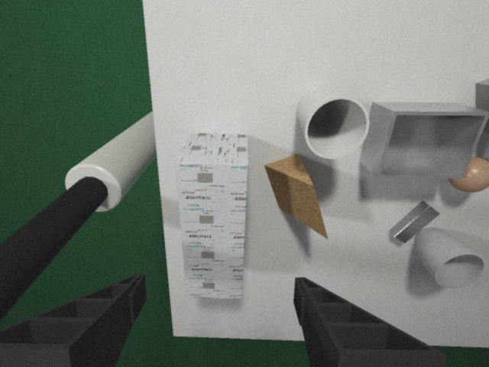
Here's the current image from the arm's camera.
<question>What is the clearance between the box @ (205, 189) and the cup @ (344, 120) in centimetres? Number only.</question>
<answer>7.1</answer>
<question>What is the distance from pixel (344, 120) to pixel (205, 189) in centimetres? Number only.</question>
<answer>20.2</answer>
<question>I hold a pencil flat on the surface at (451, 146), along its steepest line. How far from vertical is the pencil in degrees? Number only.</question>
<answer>0</answer>
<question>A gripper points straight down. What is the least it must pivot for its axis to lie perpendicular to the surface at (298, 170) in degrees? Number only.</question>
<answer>90</answer>
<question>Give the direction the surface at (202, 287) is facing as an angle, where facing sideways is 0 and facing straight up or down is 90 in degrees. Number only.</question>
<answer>90</answer>
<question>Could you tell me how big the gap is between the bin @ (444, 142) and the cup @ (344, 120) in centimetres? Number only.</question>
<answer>5.5</answer>
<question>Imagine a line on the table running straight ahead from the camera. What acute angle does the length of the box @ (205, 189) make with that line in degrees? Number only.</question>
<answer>3</answer>
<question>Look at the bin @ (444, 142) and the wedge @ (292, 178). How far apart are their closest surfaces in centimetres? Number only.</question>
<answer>9.2</answer>
